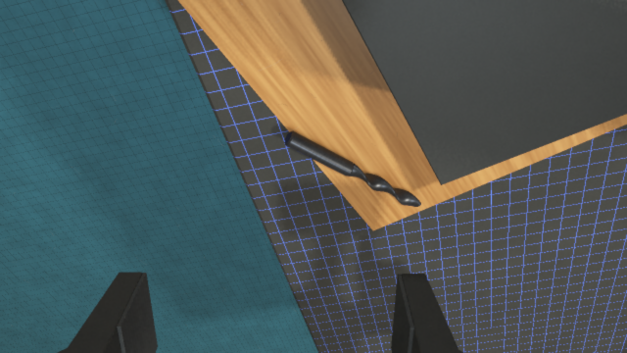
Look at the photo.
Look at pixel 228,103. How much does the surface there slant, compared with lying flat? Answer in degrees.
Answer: 0 deg
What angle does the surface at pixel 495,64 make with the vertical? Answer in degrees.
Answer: 90 deg
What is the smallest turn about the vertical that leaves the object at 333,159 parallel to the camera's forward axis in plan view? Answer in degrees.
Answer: 53 deg
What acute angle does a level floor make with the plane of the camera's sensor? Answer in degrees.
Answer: 43 deg
